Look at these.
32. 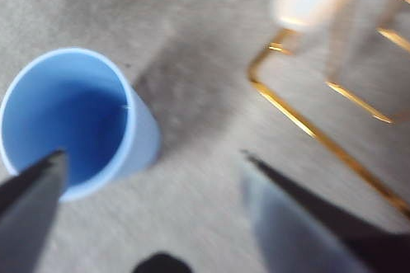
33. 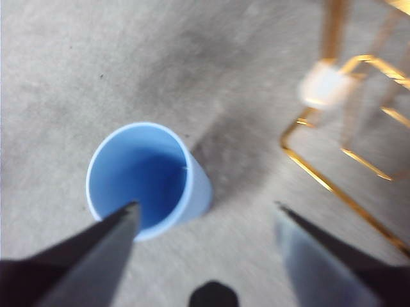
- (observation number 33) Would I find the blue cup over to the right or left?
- left
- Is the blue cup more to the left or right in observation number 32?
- left
